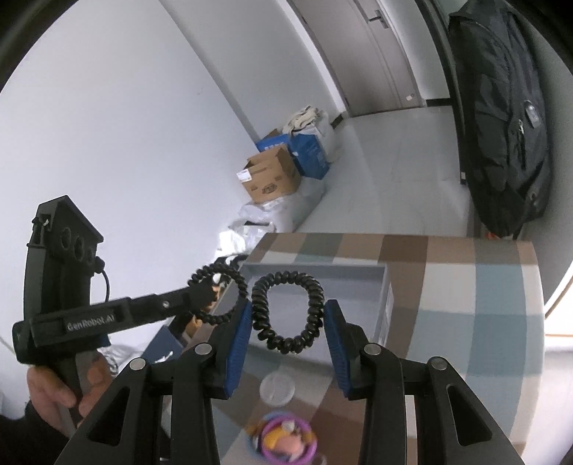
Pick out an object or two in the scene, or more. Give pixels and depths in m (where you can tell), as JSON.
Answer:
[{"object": "small white round lid", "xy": [277, 390], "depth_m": 0.197}, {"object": "desk", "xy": [497, 307]}]

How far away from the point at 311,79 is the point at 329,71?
0.967ft

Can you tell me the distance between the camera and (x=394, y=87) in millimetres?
1735

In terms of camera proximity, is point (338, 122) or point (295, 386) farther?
point (338, 122)

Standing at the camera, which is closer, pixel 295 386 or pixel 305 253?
pixel 295 386

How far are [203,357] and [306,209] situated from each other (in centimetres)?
112.0

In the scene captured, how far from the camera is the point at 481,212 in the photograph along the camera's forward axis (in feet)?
1.144

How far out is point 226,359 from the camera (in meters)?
0.070

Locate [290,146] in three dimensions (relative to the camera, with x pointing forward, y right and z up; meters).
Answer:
(1.219, 0.021, 0.486)

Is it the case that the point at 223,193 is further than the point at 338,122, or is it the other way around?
the point at 338,122

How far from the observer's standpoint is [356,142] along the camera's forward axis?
64.79 inches

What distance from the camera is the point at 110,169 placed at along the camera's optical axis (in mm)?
728

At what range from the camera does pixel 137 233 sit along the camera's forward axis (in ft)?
2.798

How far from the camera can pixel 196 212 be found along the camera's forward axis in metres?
1.075

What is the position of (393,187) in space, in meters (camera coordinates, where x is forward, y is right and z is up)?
(1.047, 0.537, 0.235)

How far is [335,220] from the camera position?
3.510ft

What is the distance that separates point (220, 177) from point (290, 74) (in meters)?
1.202

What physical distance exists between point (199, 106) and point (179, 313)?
47.75 inches
